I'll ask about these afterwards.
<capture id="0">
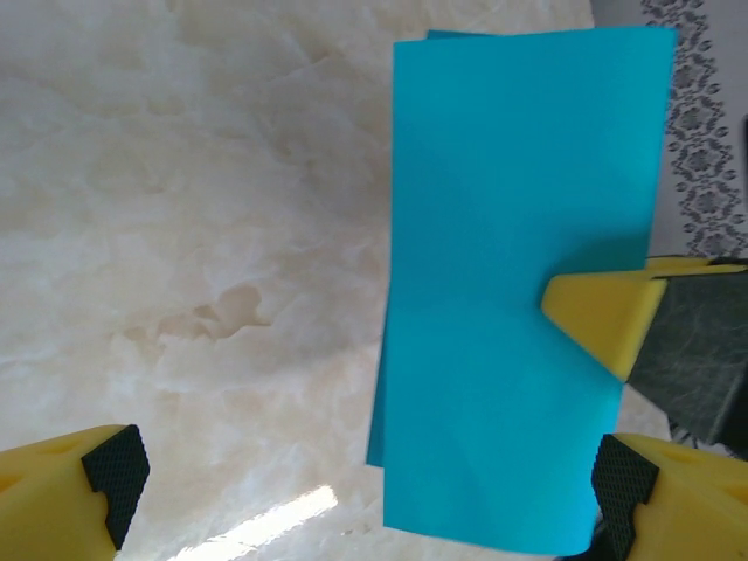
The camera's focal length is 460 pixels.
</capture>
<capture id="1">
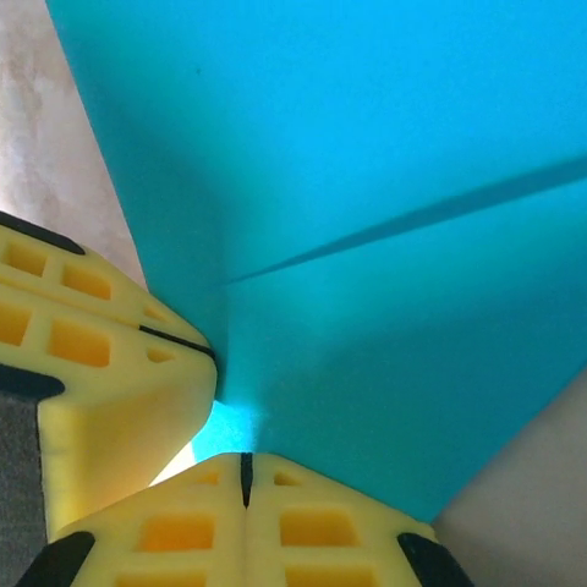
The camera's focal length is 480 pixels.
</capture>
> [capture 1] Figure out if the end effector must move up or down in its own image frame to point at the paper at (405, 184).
up
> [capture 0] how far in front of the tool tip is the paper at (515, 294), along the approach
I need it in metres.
0.087
